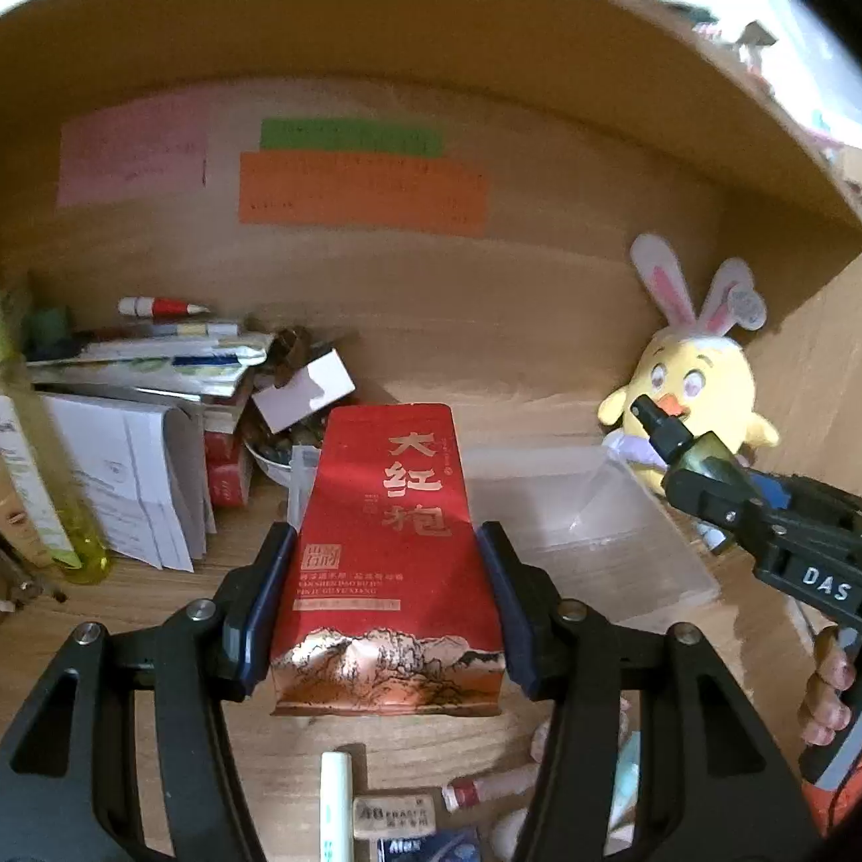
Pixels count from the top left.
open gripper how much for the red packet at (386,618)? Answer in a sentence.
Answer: To fit around the red packet at (386,618), the fingers should spread 4.9 centimeters.
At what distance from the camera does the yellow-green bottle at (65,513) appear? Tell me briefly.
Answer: The depth of the yellow-green bottle at (65,513) is 20.4 centimeters.
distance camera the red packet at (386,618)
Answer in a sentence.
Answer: Seen from the camera, the red packet at (386,618) lies at a depth of 8.5 centimeters.
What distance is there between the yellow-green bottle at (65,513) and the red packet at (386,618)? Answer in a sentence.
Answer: The estimated distance from the red packet at (386,618) to the yellow-green bottle at (65,513) is 24.5 centimeters.
